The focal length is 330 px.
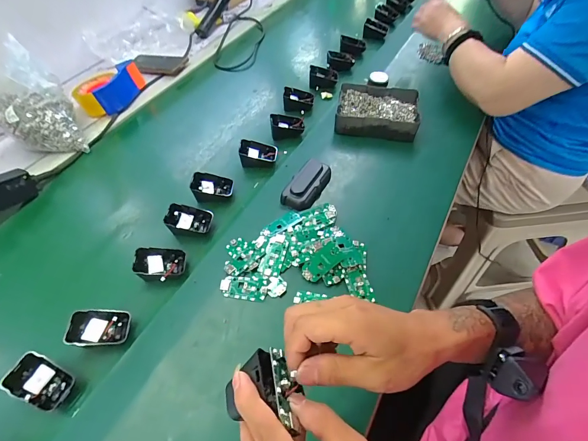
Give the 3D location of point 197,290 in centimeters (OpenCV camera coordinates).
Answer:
(-13.5, 9.8, 45.9)

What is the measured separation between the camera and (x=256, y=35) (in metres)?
1.047

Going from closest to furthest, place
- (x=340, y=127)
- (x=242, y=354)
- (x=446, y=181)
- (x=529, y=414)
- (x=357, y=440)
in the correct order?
(x=357, y=440) → (x=529, y=414) → (x=242, y=354) → (x=446, y=181) → (x=340, y=127)

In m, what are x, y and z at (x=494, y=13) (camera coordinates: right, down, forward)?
(0.522, -0.541, 0.857)

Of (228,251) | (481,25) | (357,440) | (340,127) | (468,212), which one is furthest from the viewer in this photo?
(468,212)

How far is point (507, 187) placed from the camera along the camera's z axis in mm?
755

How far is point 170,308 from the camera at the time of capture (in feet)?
1.469

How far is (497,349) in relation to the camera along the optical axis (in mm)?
308

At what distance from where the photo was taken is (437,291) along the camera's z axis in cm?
113.5

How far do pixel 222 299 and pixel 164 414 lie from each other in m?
0.146

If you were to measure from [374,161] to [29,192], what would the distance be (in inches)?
24.77

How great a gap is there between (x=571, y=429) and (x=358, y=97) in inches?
24.20

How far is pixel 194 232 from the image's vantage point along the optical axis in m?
0.524

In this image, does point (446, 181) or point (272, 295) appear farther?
point (446, 181)

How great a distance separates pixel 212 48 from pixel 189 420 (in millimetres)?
944

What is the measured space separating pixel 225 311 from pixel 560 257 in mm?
399

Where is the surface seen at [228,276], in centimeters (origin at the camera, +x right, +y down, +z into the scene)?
(-9.3, 8.0, 46.5)

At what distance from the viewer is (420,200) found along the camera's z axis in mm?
573

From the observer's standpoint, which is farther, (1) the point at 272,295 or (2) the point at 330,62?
(2) the point at 330,62

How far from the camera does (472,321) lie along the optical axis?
0.972ft

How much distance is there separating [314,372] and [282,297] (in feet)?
0.687

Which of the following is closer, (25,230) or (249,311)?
(249,311)

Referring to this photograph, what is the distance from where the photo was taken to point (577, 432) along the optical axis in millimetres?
235
